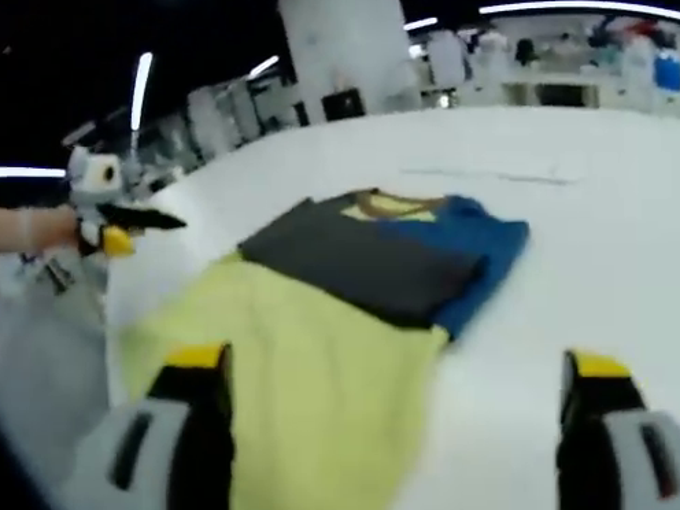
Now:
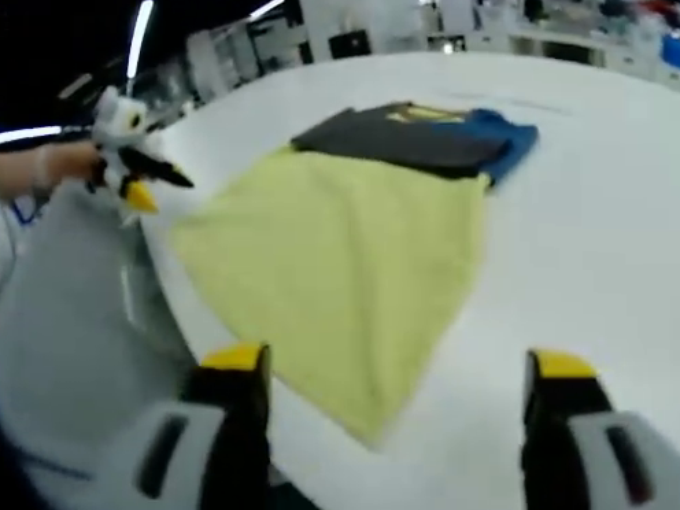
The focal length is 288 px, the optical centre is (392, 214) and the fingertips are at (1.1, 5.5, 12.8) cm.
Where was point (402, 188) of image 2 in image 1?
[341, 337]
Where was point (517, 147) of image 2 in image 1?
[496, 263]
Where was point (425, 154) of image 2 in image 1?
[372, 286]
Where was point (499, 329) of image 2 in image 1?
out of view
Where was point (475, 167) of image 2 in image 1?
[431, 313]
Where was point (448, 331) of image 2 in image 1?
out of view
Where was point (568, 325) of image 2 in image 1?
out of view
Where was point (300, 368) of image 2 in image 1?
out of view
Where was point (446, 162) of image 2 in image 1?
[394, 302]
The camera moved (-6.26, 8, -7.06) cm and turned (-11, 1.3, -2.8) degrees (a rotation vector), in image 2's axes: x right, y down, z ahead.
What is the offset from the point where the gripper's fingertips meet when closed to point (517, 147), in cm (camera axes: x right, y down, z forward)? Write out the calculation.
Match in image 1: (496, 263)
Lens distortion: too large to triangulate
Depth by eye: about 31.0 cm
Right of the camera: about 14.7 cm
Down from the camera: about -7.9 cm
Offset = (right, down, depth) - fingertips = (14.7, -7.9, 31.0) - (1.1, 5.5, 12.8) = (13.6, -13.4, 18.2) cm
Between the fingers? no
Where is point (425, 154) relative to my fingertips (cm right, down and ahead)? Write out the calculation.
Match in image 1: (372, 286)
Lens distortion: small
Without the rotation = (372, 286) rotated by (11, -1.3, 2.8) degrees = (364, 228)
Parallax in y = 228 - 154 = 74 px
Pixels from centre = 228 - 214 = 14 px
Depth = (focal length * move down - pixels from centre * move ahead) / parallax = (288 * 8 - 14 * (-7.06)) / 74 = (2304 - (-98.84)) / 74 = 2402.84 / 74 = 32.5 cm
Right of the camera: about 3.8 cm
Down from the camera: about -6.9 cm
Offset = (right, down, depth) - fingertips = (3.8, -6.9, 32.5) - (1.1, 5.5, 12.8) = (2.7, -12.4, 19.7) cm
Between the fingers? no
